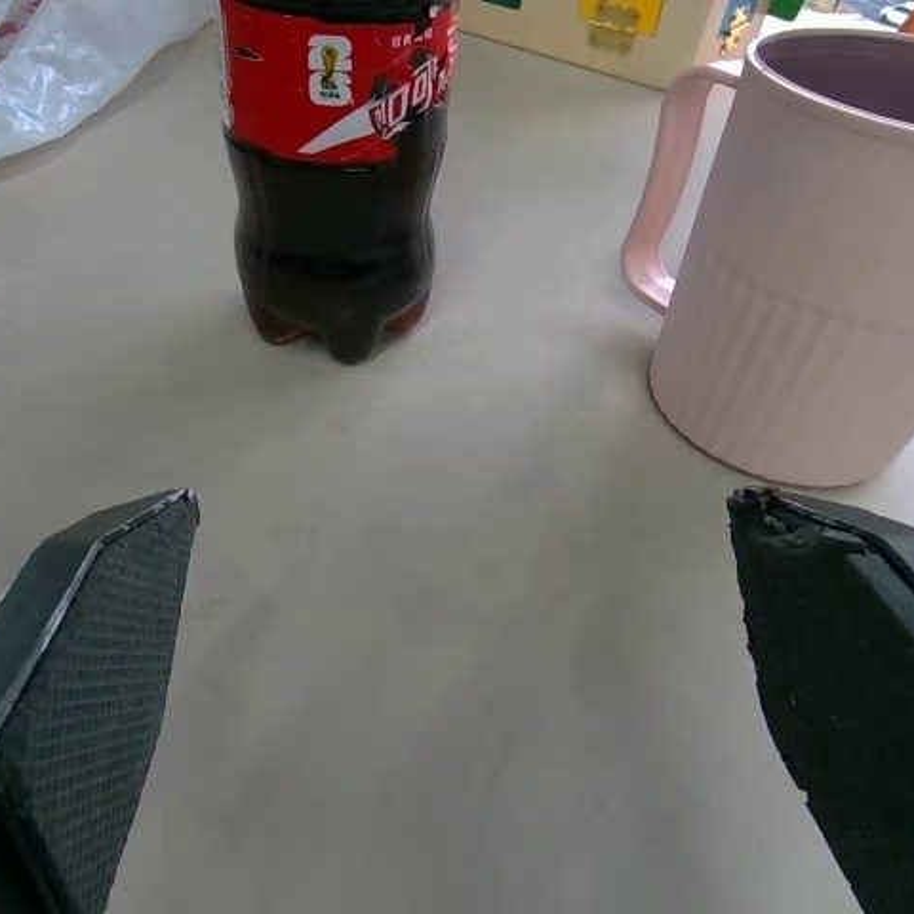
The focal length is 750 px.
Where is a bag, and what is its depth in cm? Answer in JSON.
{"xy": [40, 61], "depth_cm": 31.4}
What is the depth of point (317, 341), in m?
0.226
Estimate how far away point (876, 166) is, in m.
0.141
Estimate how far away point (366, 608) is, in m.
0.160
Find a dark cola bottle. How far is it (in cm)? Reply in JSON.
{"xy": [336, 84], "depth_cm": 16.9}
